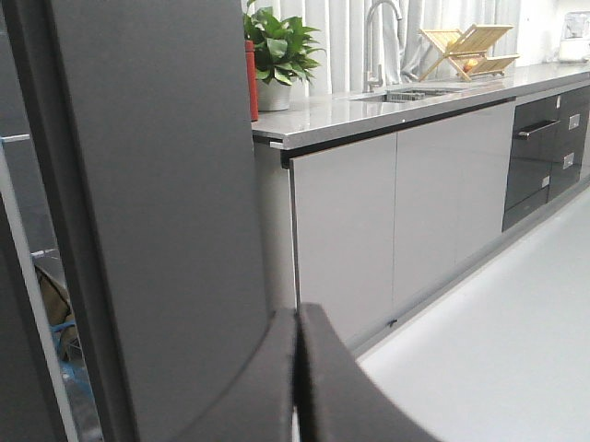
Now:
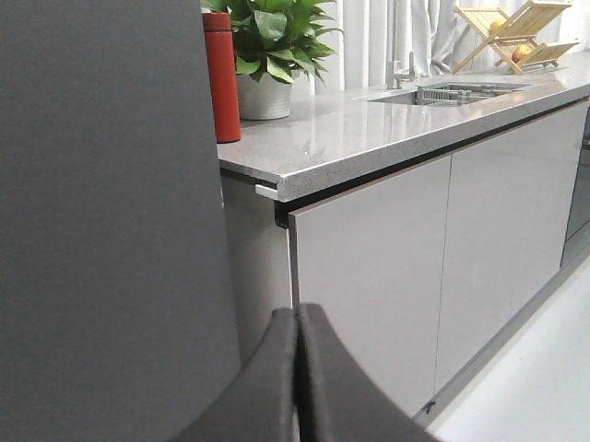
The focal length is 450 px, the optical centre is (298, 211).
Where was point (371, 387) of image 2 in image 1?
on the gripper
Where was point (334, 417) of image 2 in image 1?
on the gripper
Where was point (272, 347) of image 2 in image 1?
on the gripper
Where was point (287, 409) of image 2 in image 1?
on the gripper
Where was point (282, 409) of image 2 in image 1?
on the gripper
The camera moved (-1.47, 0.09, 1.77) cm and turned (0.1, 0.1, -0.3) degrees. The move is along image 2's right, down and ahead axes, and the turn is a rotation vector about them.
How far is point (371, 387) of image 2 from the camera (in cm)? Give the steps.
In image 1: it moves with the camera, so can't triangulate
Depth by eye ≈ 7.8 cm
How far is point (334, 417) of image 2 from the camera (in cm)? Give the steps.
In image 1: it moves with the camera, so can't triangulate
Depth by eye ≈ 6.8 cm
